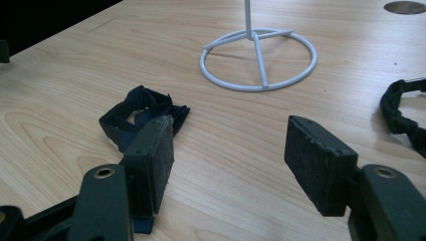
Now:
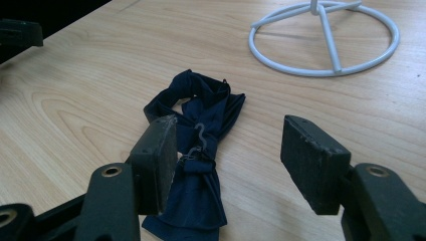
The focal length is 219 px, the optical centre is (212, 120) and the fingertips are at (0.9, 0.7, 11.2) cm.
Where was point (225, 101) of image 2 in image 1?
[166, 112]
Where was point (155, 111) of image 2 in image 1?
[110, 122]
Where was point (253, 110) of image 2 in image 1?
[196, 120]
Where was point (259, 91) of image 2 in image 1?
[203, 104]
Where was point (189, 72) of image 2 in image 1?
[141, 88]
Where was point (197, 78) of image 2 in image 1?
[147, 93]
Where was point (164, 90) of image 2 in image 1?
[119, 103]
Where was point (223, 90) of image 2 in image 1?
[166, 103]
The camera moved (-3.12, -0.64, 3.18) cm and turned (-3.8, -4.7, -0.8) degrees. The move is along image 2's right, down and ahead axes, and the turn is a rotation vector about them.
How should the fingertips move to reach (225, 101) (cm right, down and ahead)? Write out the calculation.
Same point in image 1: (166, 112)
Lens distortion: small
Without the rotation = (166, 112) rotated by (3.8, 4.7, 0.8) degrees = (185, 97)
Disparity in x = 185 - 225 = -40 px
Pixels from centre = 185 - 212 = -27 px
Depth = (focal length × move right - pixels from centre × move ahead) / disparity = (219 × (-3.12) - (-27) × 3.18) / (-40) = (-683.28 - (-85.86)) / (-40) = -597.42 / (-40) = 14.9 cm
Right of the camera = (x - centre x) × depth / focal length = (225 - 212) × 14.9 / 219 = 0.9 cm
Down from the camera = (y - centre y) × depth / focal length = (101 - 120) × 14.9 / 219 = -1.3 cm
From the fingertips = (right, down, depth) - fingertips = (0.9, -1.3, 14.9) - (0.9, 0.7, 11.2) = (0.0, -2.0, 3.7) cm
Between the fingers? no
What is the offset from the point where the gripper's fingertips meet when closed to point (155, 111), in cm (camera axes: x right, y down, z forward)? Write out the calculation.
Same point in image 1: (110, 122)
Lens distortion: small
Without the rotation = (110, 122) rotated by (3.8, 4.7, 0.8) degrees = (131, 106)
Disparity in x = 131 - 155 = -24 px
Pixels from centre = 131 - 212 = -81 px
Depth = (focal length × move right - pixels from centre × move ahead) / disparity = (219 × (-3.12) - (-81) × 3.18) / (-24) = (-683.28 - (-257.58)) / (-24) = -425.7 / (-24) = 17.7 cm
Right of the camera = (x - centre x) × depth / focal length = (155 - 212) × 17.7 / 219 = -4.6 cm
Down from the camera = (y - centre y) × depth / focal length = (111 - 120) × 17.7 / 219 = -0.7 cm
From the fingertips = (right, down, depth) - fingertips = (-4.6, -0.7, 17.7) - (0.9, 0.7, 11.2) = (-5.5, -1.4, 6.5) cm
Between the fingers? no
